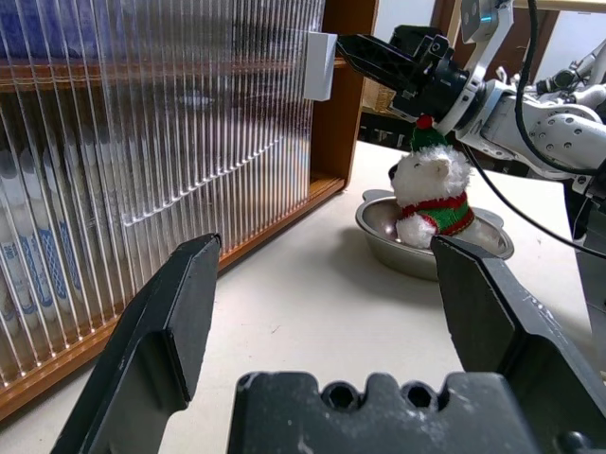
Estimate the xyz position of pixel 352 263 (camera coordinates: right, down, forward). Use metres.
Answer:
(0.046, 0.032, 0.346)

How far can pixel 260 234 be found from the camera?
1.162 ft

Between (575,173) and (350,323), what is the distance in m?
0.220

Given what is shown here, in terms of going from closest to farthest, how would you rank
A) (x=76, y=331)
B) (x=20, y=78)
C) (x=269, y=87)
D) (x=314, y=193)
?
(x=20, y=78) < (x=76, y=331) < (x=269, y=87) < (x=314, y=193)

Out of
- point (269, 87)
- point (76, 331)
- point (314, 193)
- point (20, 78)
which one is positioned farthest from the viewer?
point (314, 193)

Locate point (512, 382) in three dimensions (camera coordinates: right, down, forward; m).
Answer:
(0.041, 0.031, 0.073)

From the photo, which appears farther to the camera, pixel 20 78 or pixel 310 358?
pixel 310 358

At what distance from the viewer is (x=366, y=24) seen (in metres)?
0.418

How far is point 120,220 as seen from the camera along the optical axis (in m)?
0.220

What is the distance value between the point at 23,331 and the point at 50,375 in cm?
3.1

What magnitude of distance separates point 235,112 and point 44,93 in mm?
134

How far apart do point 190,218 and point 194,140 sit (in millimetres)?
55

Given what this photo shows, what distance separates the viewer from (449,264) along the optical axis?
0.099m

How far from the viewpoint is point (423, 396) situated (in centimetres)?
6.1

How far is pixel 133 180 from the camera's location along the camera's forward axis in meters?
0.220

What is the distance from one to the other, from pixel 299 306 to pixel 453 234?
0.530 feet

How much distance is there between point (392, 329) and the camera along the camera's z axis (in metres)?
0.273

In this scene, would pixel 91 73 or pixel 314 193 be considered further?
pixel 314 193

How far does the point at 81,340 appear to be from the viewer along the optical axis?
22.2 cm

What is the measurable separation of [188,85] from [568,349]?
237 millimetres

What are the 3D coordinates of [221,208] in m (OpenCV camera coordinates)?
(-0.065, -0.016, 0.298)

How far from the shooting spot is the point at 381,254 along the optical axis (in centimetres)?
34.6

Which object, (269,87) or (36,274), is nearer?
(36,274)
